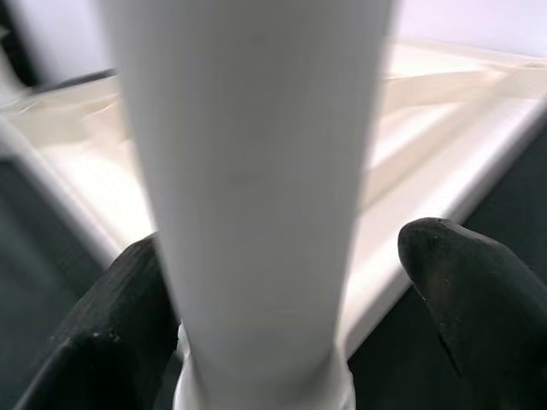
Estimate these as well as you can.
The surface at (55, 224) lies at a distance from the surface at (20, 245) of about 23 mm.
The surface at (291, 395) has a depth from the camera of 73 mm.
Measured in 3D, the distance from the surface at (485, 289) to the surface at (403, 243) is 29 mm.
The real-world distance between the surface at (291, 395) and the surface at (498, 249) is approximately 53 mm.
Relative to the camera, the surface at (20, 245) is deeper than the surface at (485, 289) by 154 mm.
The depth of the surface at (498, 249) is 71 mm.
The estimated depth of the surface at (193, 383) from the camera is 76 mm.
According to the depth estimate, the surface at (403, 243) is 94 mm from the camera.
